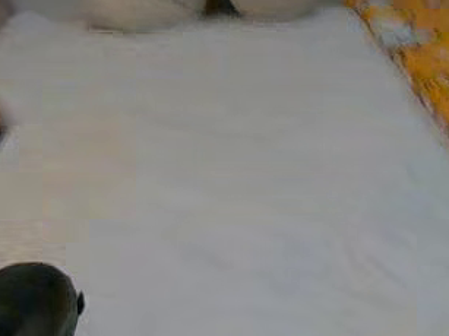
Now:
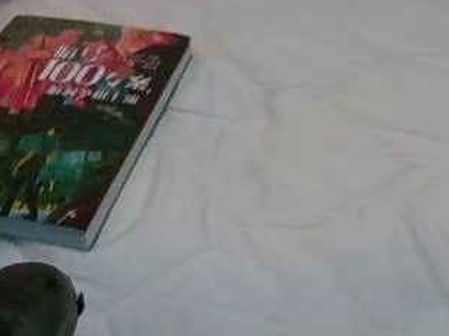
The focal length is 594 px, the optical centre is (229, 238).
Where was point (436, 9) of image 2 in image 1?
[160, 179]
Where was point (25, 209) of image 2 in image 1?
out of view
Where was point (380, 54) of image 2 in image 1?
[89, 224]
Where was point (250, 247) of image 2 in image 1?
out of view
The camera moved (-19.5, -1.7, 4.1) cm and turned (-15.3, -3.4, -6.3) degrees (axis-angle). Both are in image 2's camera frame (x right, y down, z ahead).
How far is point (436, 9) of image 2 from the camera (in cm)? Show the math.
Match in image 1: (160, 179)
Lens distortion: small
Corrected for the turn = (160, 179) rotated by (15.3, 3.4, 6.3) degrees = (209, 5)
Shift in x = 209 - 436 = -227 px
Pixels from centre = 209 - 229 = -20 px
Depth = (focal length × move right - pixels from centre × move ahead) / shift = (594 × (-19.5) - (-20) × 4.1) / (-227) = (-11583 - (-82)) / (-227) = -11501 / (-227) = 50.7 cm
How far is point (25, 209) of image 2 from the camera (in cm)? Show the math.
Match in image 1: out of view, so can't triangulate
Depth by eye ≈ 32.1 cm
